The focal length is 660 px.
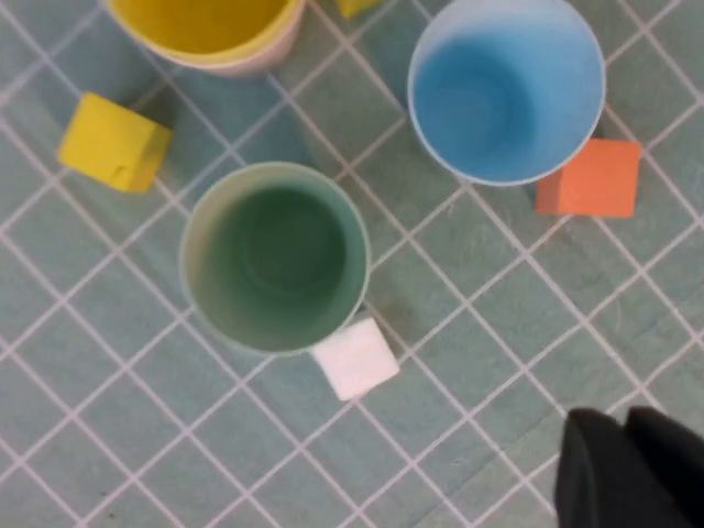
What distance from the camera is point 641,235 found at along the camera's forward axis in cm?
38.1

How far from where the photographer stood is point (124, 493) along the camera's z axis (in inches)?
15.80

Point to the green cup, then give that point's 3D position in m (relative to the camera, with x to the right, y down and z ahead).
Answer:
(275, 254), at (-0.038, -0.011, 0.372)

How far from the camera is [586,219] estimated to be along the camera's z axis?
381 mm

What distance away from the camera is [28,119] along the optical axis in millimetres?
372

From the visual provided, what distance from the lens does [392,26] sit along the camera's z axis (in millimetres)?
363

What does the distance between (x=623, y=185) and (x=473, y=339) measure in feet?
0.384

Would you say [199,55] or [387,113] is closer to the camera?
[199,55]

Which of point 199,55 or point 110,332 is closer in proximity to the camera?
point 199,55

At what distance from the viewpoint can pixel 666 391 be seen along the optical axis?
395mm

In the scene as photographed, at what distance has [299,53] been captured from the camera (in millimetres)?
365

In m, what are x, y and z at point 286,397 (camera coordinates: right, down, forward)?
(-0.034, 0.073, 0.393)

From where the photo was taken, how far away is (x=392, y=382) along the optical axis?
0.393 m

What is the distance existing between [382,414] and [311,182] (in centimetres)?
16.0

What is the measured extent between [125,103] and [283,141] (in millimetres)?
89

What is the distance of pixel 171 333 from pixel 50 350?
7.1cm

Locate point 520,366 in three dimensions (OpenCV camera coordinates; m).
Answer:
(0.104, 0.055, 0.392)
